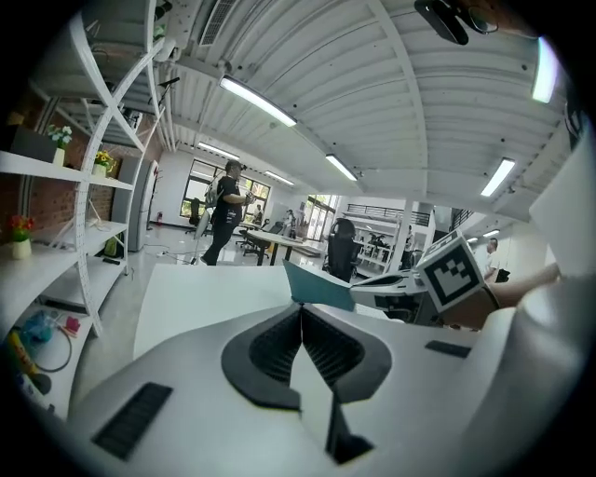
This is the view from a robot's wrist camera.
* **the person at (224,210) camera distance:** 5.4 ft
